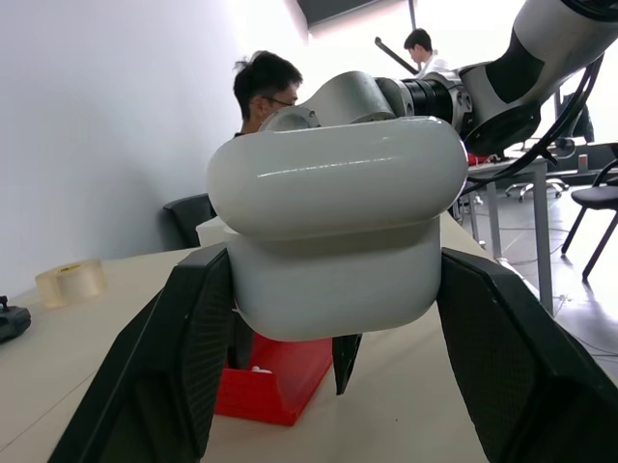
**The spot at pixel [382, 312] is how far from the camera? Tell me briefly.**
Approximately 8.8cm.

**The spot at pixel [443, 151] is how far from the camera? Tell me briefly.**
Approximately 7.6cm.

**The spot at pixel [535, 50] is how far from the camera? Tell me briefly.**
Approximately 27.0cm.

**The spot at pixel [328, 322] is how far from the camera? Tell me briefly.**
Approximately 8.9cm.

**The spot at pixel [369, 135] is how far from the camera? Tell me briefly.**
Approximately 7.7cm.

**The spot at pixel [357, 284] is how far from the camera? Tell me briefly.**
Approximately 8.7cm.

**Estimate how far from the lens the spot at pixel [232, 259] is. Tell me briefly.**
Somewhere near 8.9cm.

